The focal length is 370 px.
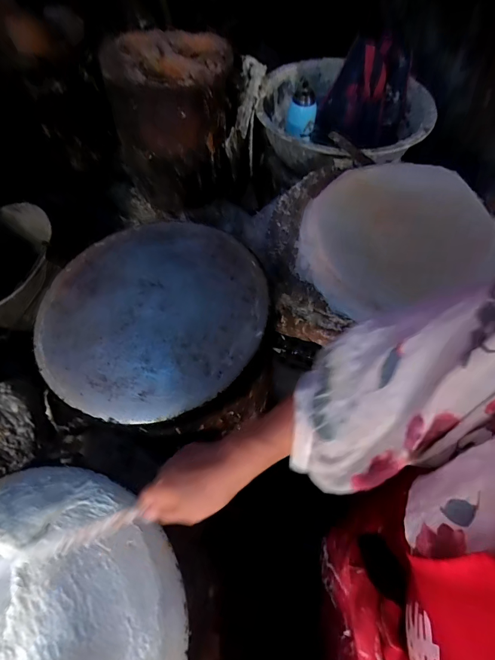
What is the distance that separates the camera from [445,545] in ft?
0.818

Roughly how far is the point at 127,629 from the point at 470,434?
1.338 ft

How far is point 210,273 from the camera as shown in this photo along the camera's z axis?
0.615 metres

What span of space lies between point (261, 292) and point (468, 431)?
38.0cm

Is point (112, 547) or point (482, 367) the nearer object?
point (482, 367)

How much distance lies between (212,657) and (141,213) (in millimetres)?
1182

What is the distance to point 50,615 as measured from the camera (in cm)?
40.6

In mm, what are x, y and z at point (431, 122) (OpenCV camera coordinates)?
(494, -557, 995)

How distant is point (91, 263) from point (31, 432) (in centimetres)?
37.1

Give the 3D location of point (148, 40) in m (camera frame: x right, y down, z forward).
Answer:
(-0.252, -0.736, 0.945)

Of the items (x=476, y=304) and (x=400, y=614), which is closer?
(x=476, y=304)

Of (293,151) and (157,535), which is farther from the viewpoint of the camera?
(293,151)

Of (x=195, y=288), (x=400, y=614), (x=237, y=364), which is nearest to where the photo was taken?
(x=400, y=614)

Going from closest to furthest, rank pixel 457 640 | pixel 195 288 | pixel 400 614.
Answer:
pixel 457 640 → pixel 400 614 → pixel 195 288

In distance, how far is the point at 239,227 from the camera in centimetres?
118.0

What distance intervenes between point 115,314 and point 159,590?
0.375 metres

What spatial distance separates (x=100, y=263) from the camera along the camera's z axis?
640mm

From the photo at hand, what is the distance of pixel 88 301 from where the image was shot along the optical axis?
0.602 meters

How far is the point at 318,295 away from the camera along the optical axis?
0.686 m

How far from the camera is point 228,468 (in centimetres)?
38.2

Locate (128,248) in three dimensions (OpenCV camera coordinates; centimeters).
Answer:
(-21.0, -14.4, 65.5)

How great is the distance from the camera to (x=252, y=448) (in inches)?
15.01

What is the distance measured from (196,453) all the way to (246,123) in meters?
0.906
